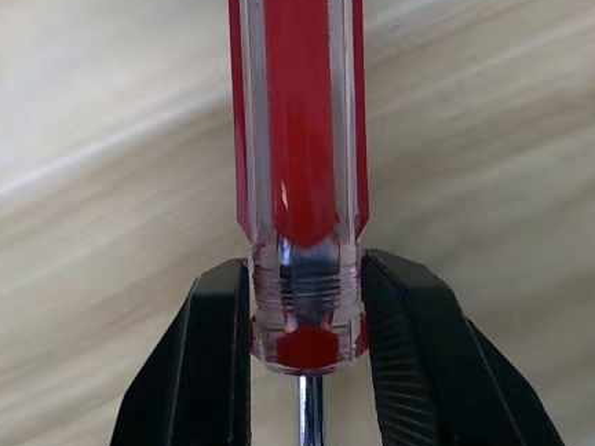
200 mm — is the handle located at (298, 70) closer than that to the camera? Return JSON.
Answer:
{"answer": true}
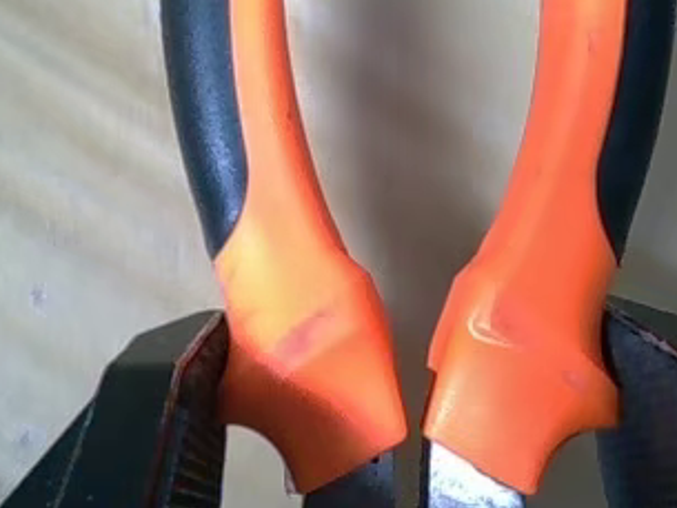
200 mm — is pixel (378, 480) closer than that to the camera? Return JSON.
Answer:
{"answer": true}
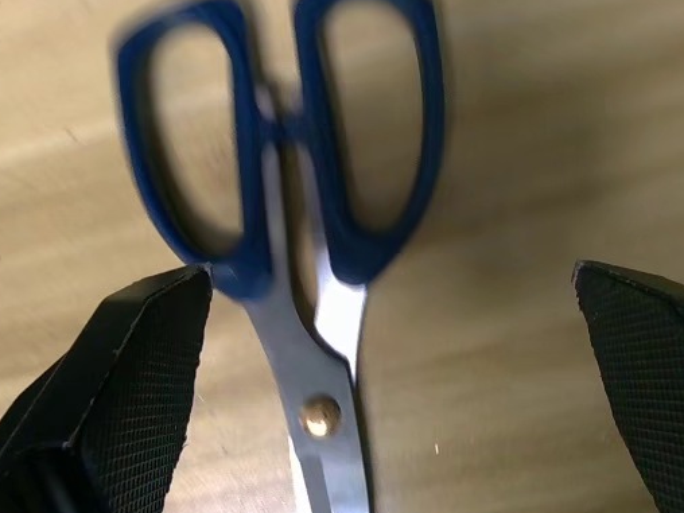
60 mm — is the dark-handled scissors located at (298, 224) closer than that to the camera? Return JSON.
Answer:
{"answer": false}
